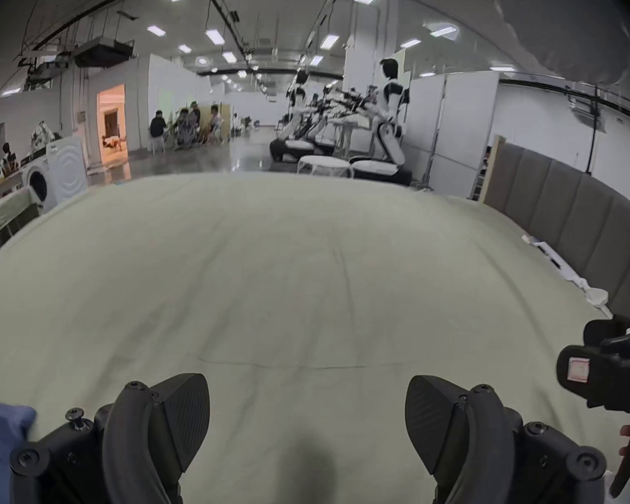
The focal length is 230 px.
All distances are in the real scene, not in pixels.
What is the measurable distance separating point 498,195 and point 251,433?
4.127ft

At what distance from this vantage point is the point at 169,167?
366.7 centimetres

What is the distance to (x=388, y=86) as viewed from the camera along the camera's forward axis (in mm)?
1860

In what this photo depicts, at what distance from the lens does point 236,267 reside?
0.303 m

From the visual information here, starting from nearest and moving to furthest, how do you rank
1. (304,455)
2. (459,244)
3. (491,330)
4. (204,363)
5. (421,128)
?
1. (304,455)
2. (204,363)
3. (491,330)
4. (459,244)
5. (421,128)

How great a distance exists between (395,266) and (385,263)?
17 millimetres

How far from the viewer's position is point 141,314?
20.5 cm

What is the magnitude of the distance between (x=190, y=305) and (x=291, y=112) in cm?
382.6

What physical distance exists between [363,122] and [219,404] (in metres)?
3.929

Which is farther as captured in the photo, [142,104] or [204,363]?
[142,104]

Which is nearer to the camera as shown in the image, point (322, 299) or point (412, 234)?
point (322, 299)

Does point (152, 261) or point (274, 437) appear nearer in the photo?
point (274, 437)

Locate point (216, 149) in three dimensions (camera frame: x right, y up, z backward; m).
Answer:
(-2.387, 2.568, -5.047)

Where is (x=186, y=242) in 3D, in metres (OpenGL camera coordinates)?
(-0.214, 0.019, -0.348)

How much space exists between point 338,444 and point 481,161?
2.907 metres

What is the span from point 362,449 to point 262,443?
7.4 centimetres

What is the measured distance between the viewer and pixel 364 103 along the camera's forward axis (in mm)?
1916

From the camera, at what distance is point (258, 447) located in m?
0.119

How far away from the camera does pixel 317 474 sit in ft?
0.348

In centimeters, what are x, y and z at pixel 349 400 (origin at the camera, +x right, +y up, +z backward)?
(3.0, -12.0, -16.1)

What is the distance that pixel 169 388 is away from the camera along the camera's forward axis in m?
0.066

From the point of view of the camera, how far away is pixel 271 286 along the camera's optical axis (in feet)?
0.908

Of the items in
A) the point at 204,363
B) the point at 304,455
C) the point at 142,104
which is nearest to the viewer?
the point at 304,455
